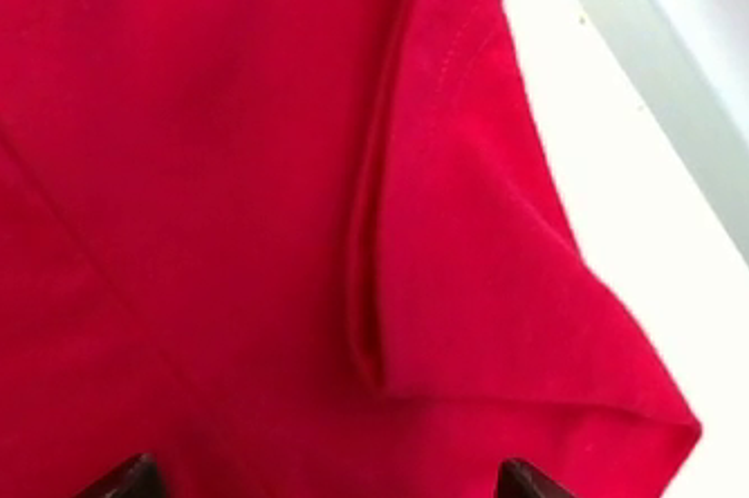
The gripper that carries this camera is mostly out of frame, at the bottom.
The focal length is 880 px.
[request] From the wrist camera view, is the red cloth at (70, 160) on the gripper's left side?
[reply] yes
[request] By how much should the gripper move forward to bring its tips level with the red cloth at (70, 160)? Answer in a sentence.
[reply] Along the gripper's pointing direction, the red cloth at (70, 160) lies ahead of the fingertips by 3.5 centimeters.
